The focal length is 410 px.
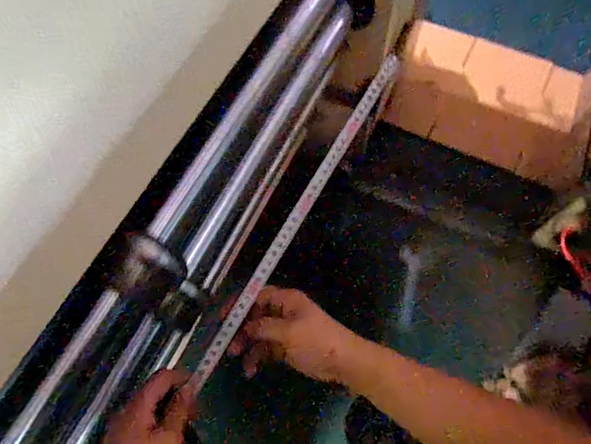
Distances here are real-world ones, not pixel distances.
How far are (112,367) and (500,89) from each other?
1858 millimetres

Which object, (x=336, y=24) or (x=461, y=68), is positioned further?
(x=461, y=68)

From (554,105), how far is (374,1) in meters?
1.273

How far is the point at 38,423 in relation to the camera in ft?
1.323

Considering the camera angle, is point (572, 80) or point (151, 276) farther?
point (572, 80)

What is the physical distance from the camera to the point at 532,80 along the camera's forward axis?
5.547 ft

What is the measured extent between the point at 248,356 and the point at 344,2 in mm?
699

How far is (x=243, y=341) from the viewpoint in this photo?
0.389 meters

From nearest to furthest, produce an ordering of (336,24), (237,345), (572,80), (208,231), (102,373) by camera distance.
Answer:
(237,345), (102,373), (208,231), (336,24), (572,80)

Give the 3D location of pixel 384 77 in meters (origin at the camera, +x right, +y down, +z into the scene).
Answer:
(0.099, -0.159, 0.448)

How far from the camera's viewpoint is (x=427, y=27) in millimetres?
1710

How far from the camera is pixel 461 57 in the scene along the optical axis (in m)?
1.751

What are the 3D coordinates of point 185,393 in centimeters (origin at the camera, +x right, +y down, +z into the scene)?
(-9.8, 15.2, 36.1)

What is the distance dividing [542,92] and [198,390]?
6.130 feet

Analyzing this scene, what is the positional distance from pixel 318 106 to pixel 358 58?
0.140 metres

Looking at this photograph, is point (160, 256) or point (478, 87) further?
point (478, 87)

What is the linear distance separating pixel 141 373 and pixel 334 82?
692 mm

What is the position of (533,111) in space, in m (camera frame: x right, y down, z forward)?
(1.024, -0.474, 1.745)

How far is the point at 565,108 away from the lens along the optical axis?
1.677 meters

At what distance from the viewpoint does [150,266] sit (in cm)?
45.8

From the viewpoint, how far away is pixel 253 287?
0.396m

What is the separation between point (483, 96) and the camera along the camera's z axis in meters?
1.779

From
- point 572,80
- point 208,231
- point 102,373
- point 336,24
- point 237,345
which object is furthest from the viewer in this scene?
point 572,80
